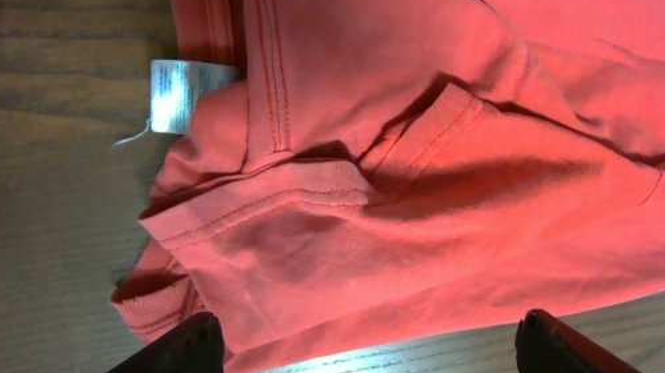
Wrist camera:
the surface at column 239, row 179/the surface at column 361, row 352 closer to camera: the surface at column 239, row 179
the surface at column 584, row 367/the surface at column 239, row 227 closer to camera: the surface at column 584, row 367
the surface at column 168, row 317 depth: 20 cm
depth to the surface at column 88, row 288: 20 cm
the surface at column 199, row 205 camera range: 19 cm
the surface at column 239, row 179 ↔ the surface at column 88, row 288 distance: 8 cm
the surface at column 199, row 205–the surface at column 239, row 227 distance: 2 cm
